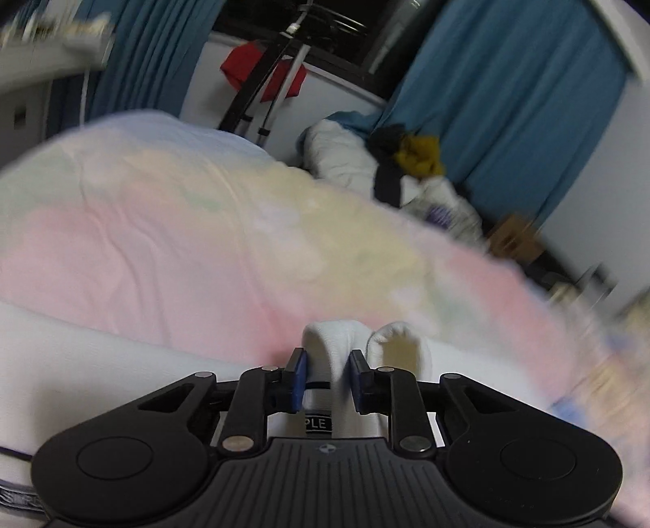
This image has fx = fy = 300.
Q: Give a pixel on a cardboard box, and its distance along the optical axis in metres.
A: (516, 240), 1.56m
Q: how far away is the surface at (281, 149) from the camera in this shot
Answer in a sentence.
A: In camera coordinates, the surface at (281, 149) has a depth of 1.54m.
